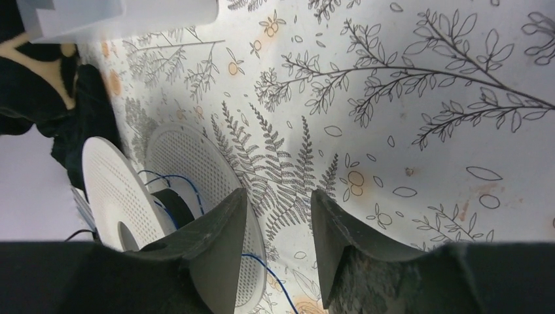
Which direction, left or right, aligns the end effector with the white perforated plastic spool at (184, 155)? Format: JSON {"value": "left"}
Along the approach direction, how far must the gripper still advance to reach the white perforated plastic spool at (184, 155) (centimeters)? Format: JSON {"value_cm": 9.1}
